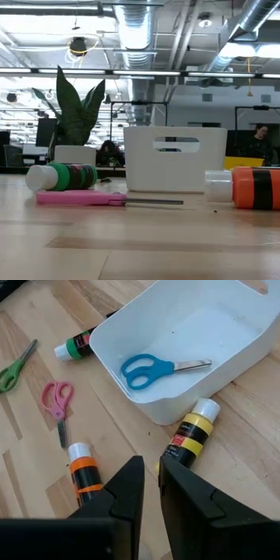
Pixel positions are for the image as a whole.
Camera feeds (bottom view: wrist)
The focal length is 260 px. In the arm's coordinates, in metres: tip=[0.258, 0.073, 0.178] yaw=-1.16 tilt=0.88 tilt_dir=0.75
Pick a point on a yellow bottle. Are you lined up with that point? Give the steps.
Yellow bottle: pixel (193, 433)
Spot straight below the gripper: (207, 516)
Error right in the image ≈ 0.000 m
Error up in the image ≈ 0.082 m
Image right, in the arm's axes = (cos(yaw), sin(yaw)) = (cos(-1.16), sin(-1.16)) = (0.399, -0.917)
Image up, in the arm's axes = (-sin(yaw), cos(yaw)) = (0.917, 0.399)
Move = error right × image right + error up × image up = 0.000 × (0.399, -0.917) + 0.082 × (0.917, 0.399) = (0.075, 0.033) m
New position = tip + move = (0.258, 0.073) + (0.075, 0.033) = (0.333, 0.106) m
Distance to move = √(0.075² + 0.033²) = 0.082 m
Lined up (within 0.02 m)? 0.082 ≥ 0.02, so no
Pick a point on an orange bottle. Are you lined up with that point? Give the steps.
Orange bottle: pixel (83, 473)
Spot straight below the gripper: (207, 516)
Error right in the image ≈ -0.131 m
Error up in the image ≈ 0.050 m
Image right, in the arm's axes = (cos(yaw), sin(yaw)) = (cos(-1.16), sin(-1.16)) = (0.399, -0.917)
Image up, in the arm's axes = (-sin(yaw), cos(yaw)) = (0.917, 0.399)
Move = error right × image right + error up × image up = -0.131 × (0.399, -0.917) + 0.050 × (0.917, 0.399) = (-0.006, 0.140) m
New position = tip + move = (0.258, 0.073) + (-0.006, 0.140) = (0.252, 0.213) m
Distance to move = √((-0.006)² + 0.140²) = 0.140 m
Lined up (within 0.02 m)? 0.140 ≥ 0.02, so no
